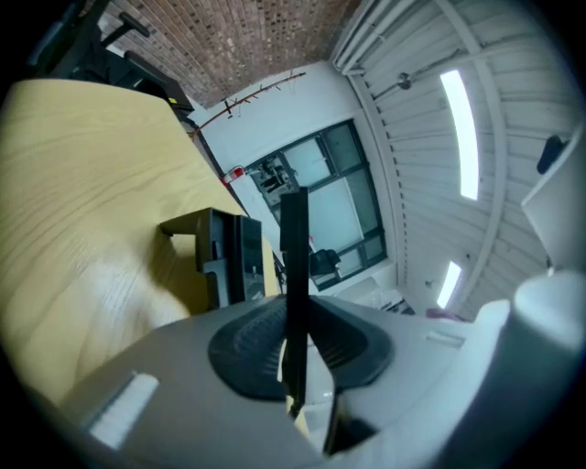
1. Say the depth of the point at [348, 164].
2.39m.
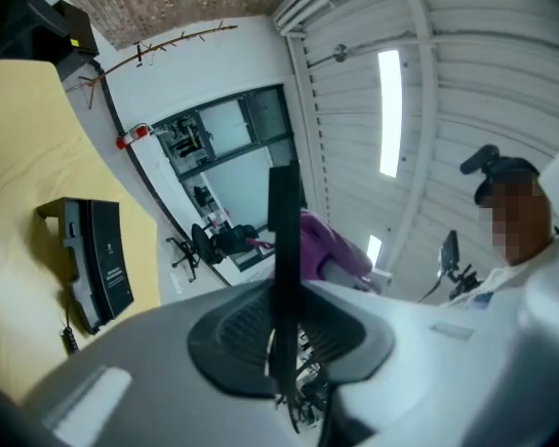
2. Say the depth of the point at [230, 281].
3.36m.
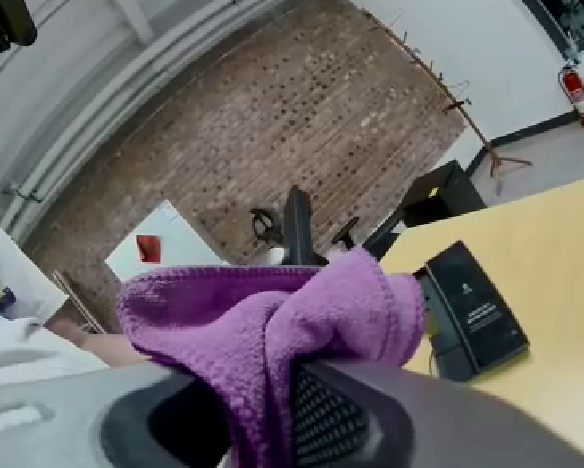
3. Say the depth of the point at [169, 134].
1.65m.
